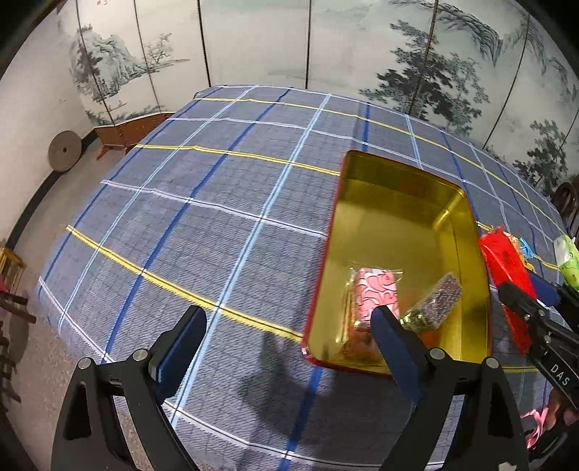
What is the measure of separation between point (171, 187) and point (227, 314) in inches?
8.03

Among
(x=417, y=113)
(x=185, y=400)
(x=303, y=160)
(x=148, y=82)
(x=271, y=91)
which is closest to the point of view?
(x=185, y=400)

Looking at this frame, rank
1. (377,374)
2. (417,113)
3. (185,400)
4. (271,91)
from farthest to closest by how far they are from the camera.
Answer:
(417,113) > (271,91) > (185,400) > (377,374)

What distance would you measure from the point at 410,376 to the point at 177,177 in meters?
0.345

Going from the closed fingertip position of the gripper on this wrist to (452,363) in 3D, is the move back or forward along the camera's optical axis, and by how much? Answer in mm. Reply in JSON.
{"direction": "back", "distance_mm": 71}

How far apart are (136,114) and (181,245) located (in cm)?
160.6

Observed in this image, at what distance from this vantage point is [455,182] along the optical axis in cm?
30.8

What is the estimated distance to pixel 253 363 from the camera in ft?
0.559

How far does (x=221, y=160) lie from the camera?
0.310 metres

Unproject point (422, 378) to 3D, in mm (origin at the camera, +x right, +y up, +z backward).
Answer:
(47, -47, -58)

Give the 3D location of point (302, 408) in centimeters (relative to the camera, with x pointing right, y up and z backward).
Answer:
(1.2, -13.4, -15.0)

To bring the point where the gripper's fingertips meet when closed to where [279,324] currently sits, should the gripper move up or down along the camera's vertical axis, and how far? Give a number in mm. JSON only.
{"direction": "down", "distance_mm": 34}

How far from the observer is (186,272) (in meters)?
0.214

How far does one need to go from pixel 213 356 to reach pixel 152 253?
0.138 meters

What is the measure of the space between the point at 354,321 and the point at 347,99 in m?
0.536

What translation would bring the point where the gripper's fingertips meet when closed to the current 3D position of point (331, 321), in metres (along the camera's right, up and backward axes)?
(0.039, -0.033, -0.061)

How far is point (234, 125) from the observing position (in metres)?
0.370

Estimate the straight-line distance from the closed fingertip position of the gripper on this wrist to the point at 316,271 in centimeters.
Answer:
9.3

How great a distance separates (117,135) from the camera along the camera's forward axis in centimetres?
125.3

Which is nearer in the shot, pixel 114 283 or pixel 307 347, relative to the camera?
pixel 307 347

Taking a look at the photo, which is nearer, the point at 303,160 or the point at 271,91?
the point at 303,160

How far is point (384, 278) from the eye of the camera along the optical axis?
165mm

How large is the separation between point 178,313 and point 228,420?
111 millimetres

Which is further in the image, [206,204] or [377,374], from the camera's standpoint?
[206,204]

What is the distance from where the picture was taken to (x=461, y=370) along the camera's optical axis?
2.15 inches

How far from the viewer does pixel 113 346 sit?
16.4 centimetres

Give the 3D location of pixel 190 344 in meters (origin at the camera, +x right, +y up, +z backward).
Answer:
(-0.044, -0.044, -0.087)
